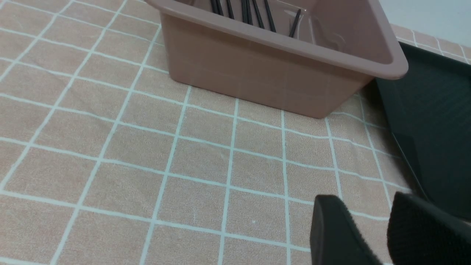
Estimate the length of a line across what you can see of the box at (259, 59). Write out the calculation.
Actual size: about 19.8 cm
Edge pixels: (167, 59), (406, 59)
Size in the image = 406 - 167 = 239 px
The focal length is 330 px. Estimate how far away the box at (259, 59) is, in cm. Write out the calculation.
Distance = focal length * actual size / size in the image = 330 * 19.8 / 239 = 27.3 cm
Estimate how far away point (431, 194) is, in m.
0.28
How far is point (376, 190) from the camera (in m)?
0.29
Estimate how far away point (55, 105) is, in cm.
25.1
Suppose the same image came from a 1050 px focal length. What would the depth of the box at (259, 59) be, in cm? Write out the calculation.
Distance = focal length * actual size / size in the image = 1050 * 19.8 / 239 = 87.0 cm
